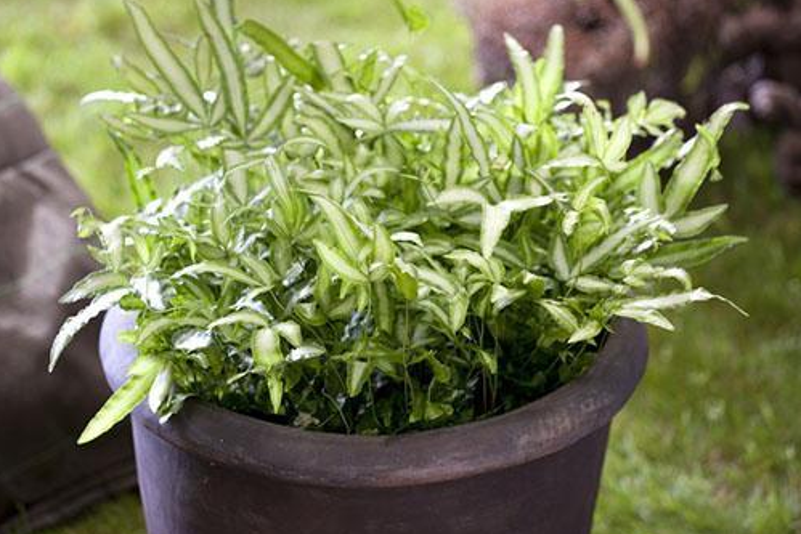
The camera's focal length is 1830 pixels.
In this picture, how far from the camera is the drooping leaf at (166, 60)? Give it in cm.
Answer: 131.3 cm
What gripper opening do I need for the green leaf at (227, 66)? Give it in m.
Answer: 0.016 m
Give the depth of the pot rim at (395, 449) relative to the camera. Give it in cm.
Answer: 119.5 cm
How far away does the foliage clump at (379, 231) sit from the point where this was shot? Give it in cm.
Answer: 117.7 cm
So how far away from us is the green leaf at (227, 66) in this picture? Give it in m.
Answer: 1.318 m
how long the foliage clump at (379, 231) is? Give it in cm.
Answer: 45.7 cm
